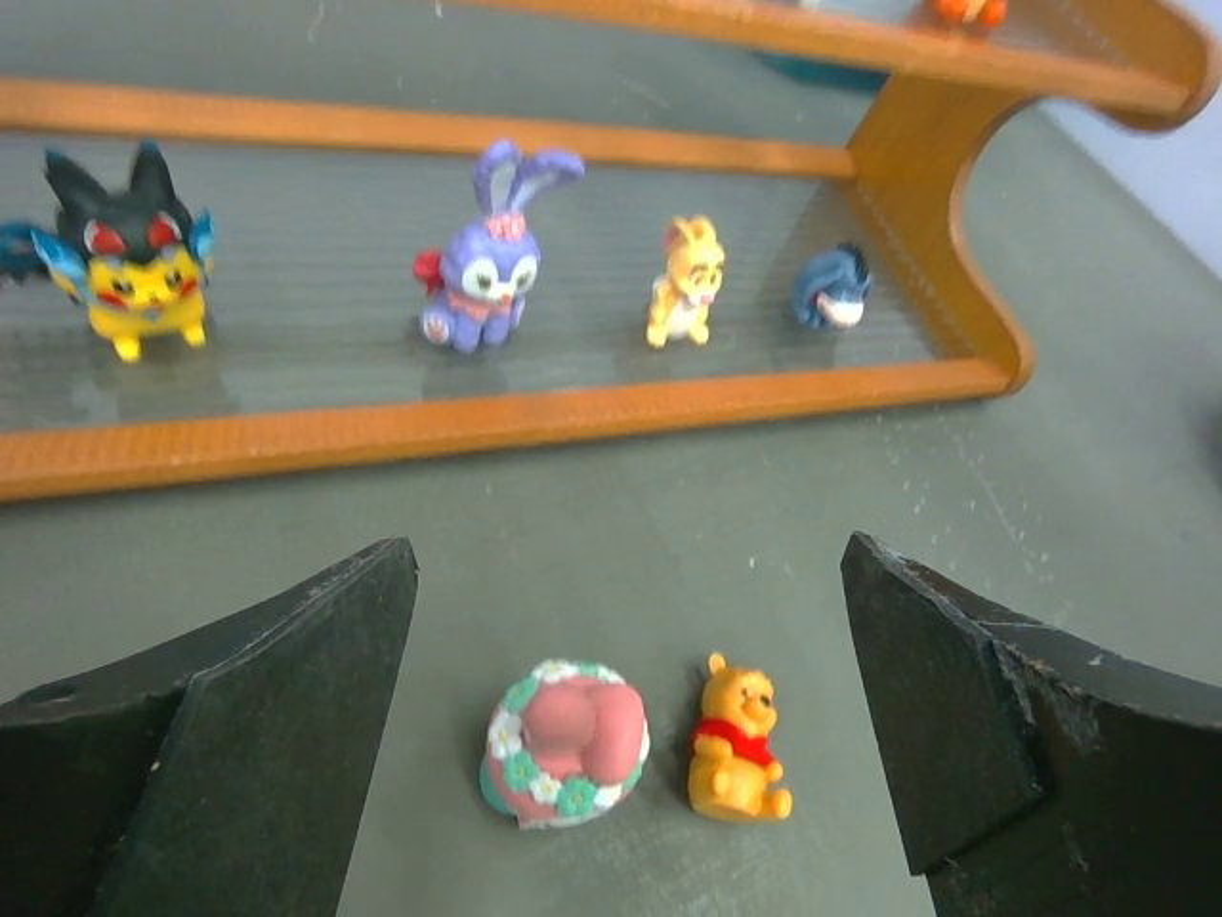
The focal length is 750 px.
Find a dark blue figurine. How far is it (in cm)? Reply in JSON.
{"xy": [831, 289], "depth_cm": 34.6}
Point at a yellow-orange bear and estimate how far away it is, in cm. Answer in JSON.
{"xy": [736, 763], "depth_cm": 22.9}
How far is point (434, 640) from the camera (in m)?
0.245
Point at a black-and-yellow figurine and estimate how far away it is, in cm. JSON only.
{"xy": [119, 258], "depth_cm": 21.2}
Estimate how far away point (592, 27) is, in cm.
49.7
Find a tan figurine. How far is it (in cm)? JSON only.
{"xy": [684, 283], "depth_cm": 30.8}
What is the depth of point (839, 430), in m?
0.360
